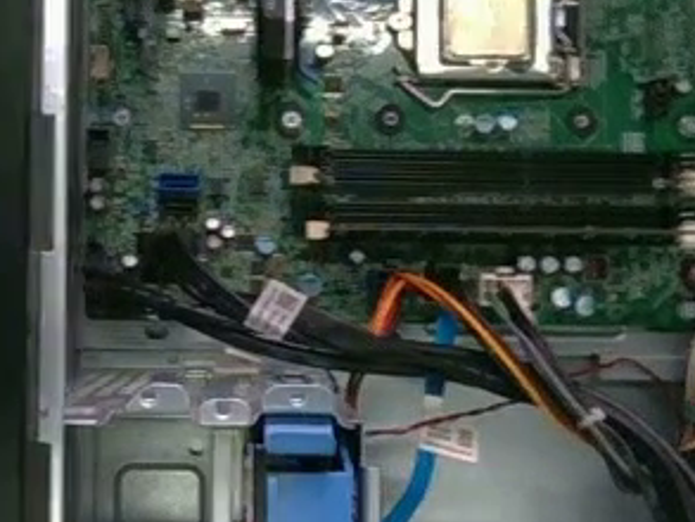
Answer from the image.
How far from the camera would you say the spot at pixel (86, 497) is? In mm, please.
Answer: roughly 371 mm
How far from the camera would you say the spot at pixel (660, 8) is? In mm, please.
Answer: roughly 392 mm
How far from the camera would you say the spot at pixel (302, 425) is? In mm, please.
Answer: roughly 228 mm
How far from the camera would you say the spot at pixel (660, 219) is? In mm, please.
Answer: roughly 379 mm
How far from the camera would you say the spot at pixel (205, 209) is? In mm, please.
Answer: roughly 367 mm
